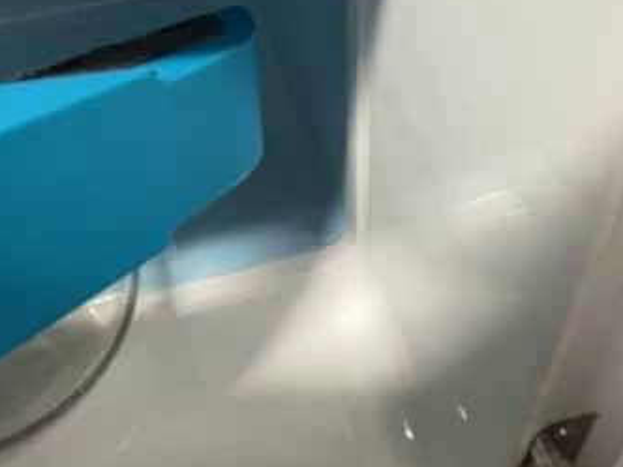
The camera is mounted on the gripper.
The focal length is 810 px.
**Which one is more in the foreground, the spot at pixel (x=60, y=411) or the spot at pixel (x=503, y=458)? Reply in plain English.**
Between the spot at pixel (x=60, y=411) and the spot at pixel (x=503, y=458), the one more in the foreground is the spot at pixel (x=503, y=458).

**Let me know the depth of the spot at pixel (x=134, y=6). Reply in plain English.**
The depth of the spot at pixel (x=134, y=6) is 11.5 inches.

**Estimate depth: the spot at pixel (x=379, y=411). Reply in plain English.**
The z-distance from the camera to the spot at pixel (x=379, y=411) is 7.8 inches.

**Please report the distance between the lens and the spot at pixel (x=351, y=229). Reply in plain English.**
Looking through the camera, the spot at pixel (x=351, y=229) is about 8.7 inches away.

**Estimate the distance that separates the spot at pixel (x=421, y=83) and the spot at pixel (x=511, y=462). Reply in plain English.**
The spot at pixel (x=511, y=462) lies at a distance from the spot at pixel (x=421, y=83) of about 2.9 inches.

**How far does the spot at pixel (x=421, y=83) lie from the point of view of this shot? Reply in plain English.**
The distance between the lens and the spot at pixel (x=421, y=83) is 5.8 inches.

